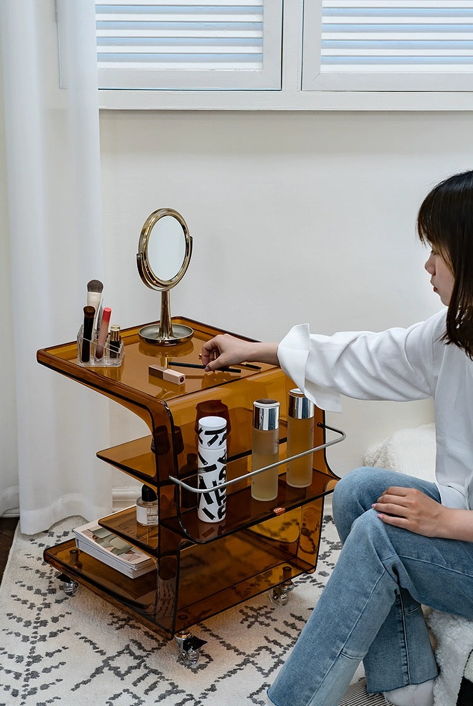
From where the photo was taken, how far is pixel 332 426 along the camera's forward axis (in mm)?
1945

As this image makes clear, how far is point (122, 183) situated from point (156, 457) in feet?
2.50

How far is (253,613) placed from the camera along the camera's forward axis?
156 cm

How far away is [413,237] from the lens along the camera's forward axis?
73.5 inches

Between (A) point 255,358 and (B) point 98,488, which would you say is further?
(B) point 98,488

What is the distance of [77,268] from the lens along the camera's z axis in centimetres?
174

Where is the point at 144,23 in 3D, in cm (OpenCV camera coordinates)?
(-20, -72, 170)

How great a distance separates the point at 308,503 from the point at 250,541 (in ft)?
0.65

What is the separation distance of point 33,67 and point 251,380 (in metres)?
0.80

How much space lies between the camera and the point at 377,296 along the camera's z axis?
1900 mm

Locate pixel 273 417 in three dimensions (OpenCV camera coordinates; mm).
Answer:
(64, 111, 1340)

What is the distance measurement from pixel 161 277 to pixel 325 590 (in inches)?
29.8

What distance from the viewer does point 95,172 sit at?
1.68 metres

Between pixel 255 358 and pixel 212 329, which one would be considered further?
pixel 212 329

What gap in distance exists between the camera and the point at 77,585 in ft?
5.29

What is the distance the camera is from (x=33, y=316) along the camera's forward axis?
5.67 ft

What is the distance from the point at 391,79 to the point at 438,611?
3.77 feet

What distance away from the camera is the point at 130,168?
1776 millimetres

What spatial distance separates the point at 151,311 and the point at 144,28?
2.07 feet

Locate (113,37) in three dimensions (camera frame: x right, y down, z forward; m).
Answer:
(-0.27, -0.69, 1.71)
